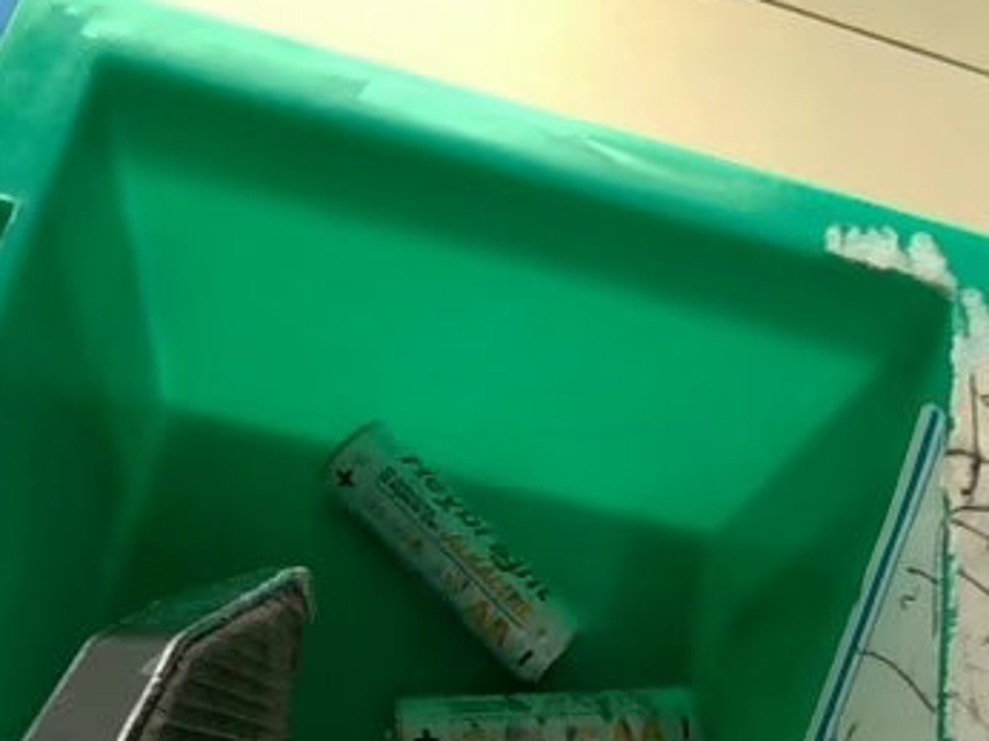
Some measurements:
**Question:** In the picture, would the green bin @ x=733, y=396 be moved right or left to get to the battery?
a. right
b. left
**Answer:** b

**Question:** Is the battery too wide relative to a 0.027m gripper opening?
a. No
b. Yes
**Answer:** a

